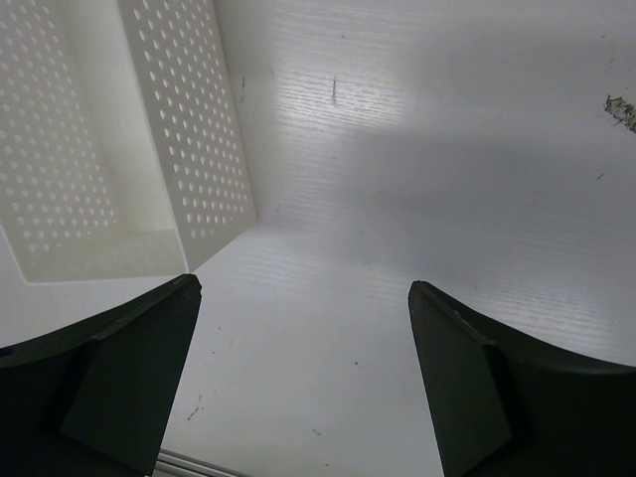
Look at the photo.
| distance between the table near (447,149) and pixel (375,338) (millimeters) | 154 |
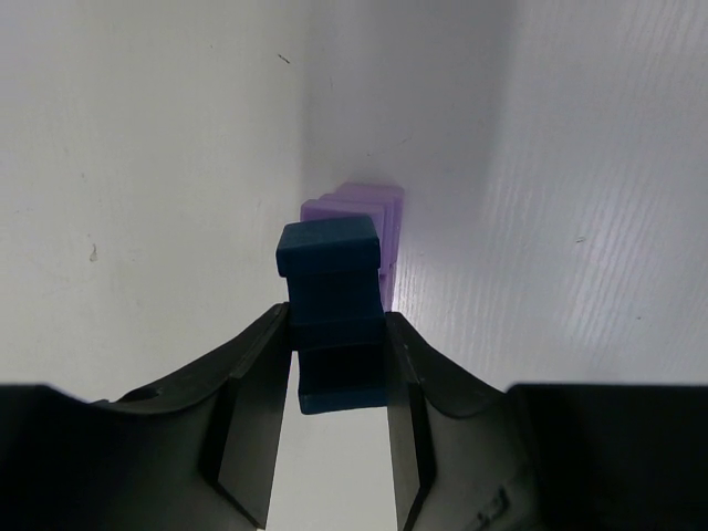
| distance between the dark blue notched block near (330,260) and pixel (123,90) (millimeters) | 158 |
